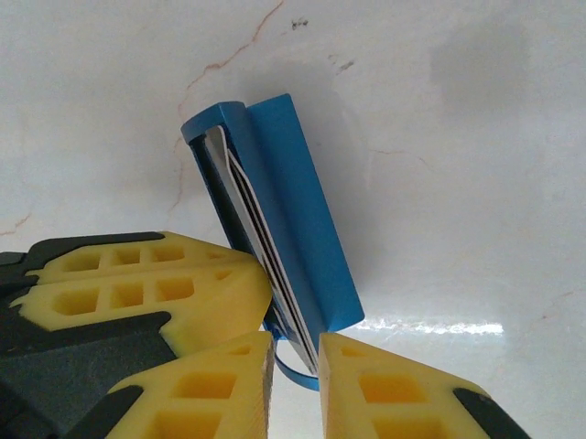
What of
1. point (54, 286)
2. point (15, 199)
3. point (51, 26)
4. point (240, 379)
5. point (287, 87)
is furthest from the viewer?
point (15, 199)

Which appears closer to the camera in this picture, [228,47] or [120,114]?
[228,47]

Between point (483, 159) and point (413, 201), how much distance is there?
28 millimetres

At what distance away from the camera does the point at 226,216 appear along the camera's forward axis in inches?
5.35

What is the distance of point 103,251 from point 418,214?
0.369 ft

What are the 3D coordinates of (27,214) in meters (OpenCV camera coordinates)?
(-0.187, -0.004, 0.252)

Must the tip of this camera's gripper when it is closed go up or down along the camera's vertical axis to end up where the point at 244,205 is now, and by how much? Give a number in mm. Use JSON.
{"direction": "up", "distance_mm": 38}

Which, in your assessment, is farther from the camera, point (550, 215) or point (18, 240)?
point (18, 240)

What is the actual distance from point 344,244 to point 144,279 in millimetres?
87

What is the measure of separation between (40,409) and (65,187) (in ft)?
0.590

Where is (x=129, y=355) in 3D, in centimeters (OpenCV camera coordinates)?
(-3.7, 3.1, 8.2)

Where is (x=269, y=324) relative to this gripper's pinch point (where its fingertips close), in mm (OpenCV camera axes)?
(-10, 7, 44)

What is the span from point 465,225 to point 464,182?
0.055 feet

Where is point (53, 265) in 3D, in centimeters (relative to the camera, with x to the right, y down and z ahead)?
(-6.9, 1.3, 10.3)

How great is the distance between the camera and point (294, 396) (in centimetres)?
20.4

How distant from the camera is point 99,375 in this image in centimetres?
8.1

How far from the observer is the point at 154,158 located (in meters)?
0.185

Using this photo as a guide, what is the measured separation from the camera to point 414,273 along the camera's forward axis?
14.9 centimetres

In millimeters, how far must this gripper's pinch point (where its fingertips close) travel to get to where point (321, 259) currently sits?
48

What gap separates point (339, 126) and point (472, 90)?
0.047m

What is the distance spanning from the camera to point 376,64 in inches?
5.00

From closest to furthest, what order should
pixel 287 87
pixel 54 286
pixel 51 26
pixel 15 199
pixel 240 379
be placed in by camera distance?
pixel 240 379 < pixel 54 286 < pixel 287 87 < pixel 51 26 < pixel 15 199

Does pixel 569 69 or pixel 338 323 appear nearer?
pixel 569 69

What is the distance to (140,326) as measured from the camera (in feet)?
0.271

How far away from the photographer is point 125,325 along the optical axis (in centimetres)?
8.3

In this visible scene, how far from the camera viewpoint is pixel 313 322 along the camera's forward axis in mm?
128

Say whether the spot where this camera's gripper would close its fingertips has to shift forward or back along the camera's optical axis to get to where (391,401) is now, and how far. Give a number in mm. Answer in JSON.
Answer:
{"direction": "back", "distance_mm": 22}
